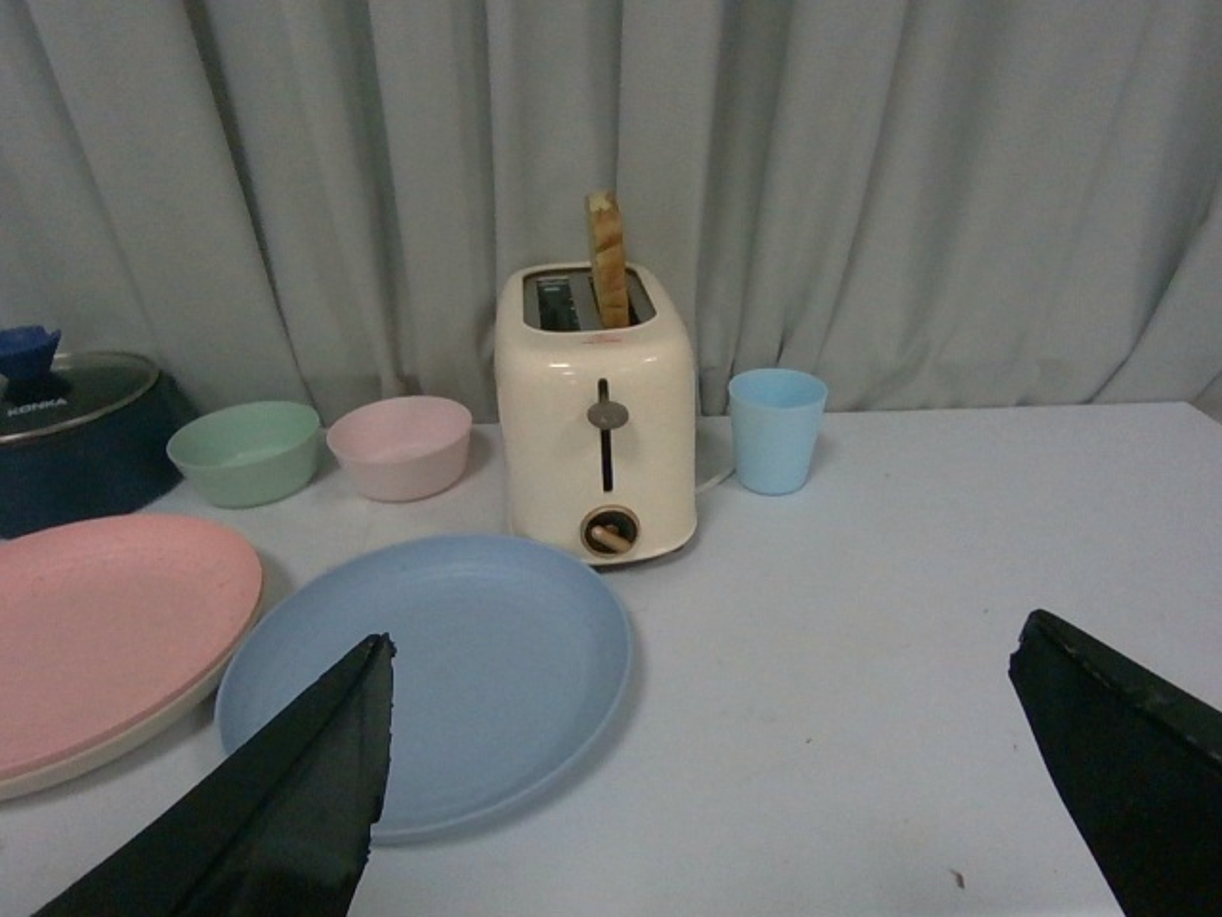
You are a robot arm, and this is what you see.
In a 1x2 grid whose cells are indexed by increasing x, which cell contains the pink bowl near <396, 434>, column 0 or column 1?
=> column 0
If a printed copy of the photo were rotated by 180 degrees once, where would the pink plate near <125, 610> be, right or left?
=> right
